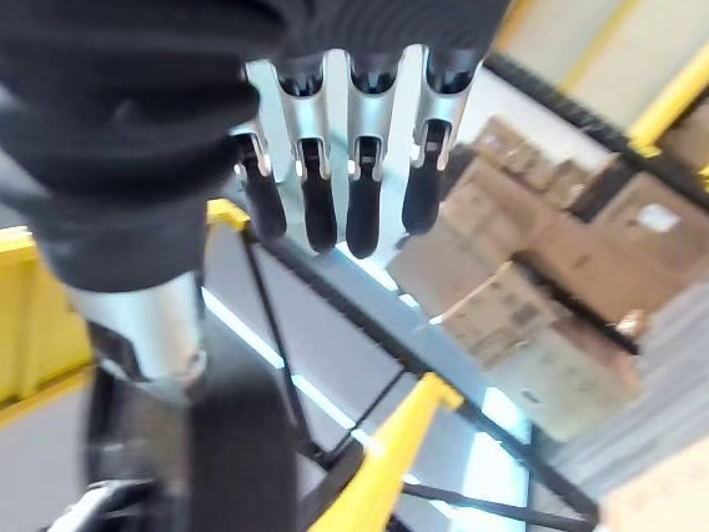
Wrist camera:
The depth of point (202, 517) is 0.11 meters.
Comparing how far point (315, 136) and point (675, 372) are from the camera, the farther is point (675, 372).
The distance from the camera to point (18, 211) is 0.05 meters.
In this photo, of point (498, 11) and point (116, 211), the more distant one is point (498, 11).
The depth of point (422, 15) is 0.07 meters.
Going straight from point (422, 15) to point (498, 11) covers 0.02 meters.
